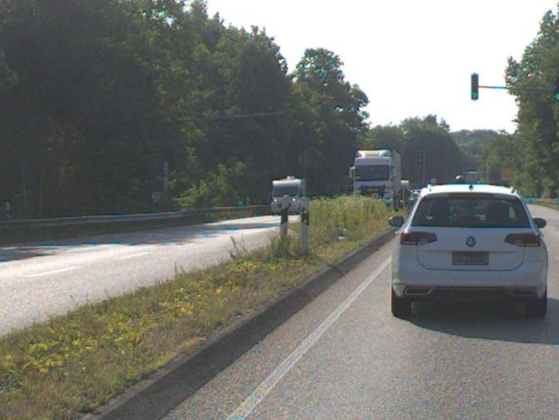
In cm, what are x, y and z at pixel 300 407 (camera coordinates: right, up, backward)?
(15, -127, -945)

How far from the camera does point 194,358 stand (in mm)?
11023

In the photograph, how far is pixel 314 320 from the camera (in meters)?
15.6

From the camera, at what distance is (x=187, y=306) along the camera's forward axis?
14692 millimetres

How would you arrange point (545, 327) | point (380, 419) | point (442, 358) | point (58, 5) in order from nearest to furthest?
point (380, 419)
point (442, 358)
point (545, 327)
point (58, 5)

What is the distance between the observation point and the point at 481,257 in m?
14.3

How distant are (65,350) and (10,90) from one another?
4655 cm

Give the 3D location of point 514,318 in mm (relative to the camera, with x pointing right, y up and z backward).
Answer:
(2686, -1196, -15748)

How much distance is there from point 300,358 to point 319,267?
403 inches

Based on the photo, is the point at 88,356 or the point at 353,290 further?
the point at 353,290

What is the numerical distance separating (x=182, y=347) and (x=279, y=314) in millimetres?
4038

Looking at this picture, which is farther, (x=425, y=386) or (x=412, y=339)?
(x=412, y=339)

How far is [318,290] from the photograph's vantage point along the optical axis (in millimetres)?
19014

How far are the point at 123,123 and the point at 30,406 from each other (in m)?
68.8

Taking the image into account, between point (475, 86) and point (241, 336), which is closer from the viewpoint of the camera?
point (241, 336)

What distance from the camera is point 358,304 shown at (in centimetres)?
1751

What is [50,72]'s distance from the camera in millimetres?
56945

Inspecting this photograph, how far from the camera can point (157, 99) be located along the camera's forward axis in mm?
78896

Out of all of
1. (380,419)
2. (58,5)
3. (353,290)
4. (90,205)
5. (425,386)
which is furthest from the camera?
(90,205)

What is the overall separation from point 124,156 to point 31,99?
59.0 feet

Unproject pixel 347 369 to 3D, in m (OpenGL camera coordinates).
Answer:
(0.55, -1.23, -11.33)

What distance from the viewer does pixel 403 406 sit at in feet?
31.3

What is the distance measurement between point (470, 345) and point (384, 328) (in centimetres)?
171
